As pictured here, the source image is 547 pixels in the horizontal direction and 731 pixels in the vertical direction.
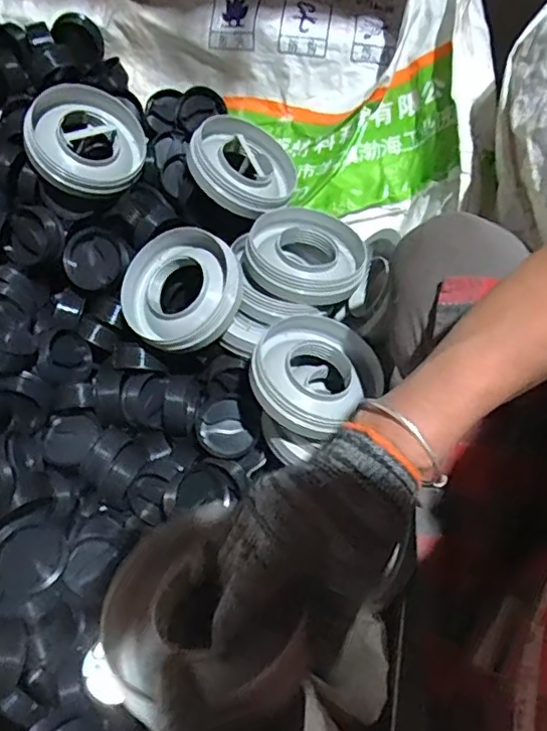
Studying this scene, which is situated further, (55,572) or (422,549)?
(55,572)

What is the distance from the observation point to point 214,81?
81.3 centimetres

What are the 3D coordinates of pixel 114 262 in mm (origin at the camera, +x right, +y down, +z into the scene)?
(-186, -121, 684)

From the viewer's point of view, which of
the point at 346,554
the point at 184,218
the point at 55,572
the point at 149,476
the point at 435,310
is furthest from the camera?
the point at 184,218

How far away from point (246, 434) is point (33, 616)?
10.85 inches

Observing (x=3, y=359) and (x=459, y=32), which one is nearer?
(x=3, y=359)

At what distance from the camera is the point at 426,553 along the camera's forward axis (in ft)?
1.40

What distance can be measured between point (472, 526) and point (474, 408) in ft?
0.43

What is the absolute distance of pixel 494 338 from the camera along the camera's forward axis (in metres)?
0.34

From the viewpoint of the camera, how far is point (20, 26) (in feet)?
2.58

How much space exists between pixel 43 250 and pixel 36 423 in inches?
7.65

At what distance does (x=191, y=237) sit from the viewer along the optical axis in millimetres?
636

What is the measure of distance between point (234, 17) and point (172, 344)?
18.34 inches

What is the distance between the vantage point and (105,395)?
0.65 m

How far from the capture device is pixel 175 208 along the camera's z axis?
73.1 centimetres

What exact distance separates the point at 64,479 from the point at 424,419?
442mm

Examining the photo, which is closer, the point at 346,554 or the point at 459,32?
the point at 346,554

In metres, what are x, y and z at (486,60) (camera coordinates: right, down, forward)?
(0.241, -0.344, 0.661)

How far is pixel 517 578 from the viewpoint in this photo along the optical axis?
396 millimetres

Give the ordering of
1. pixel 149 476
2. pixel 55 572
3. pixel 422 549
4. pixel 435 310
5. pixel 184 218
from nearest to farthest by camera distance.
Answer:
pixel 422 549, pixel 435 310, pixel 55 572, pixel 149 476, pixel 184 218

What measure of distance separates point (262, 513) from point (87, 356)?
0.43m

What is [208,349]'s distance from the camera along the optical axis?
641mm

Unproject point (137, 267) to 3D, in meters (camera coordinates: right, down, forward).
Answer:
(-0.147, -0.106, 0.629)
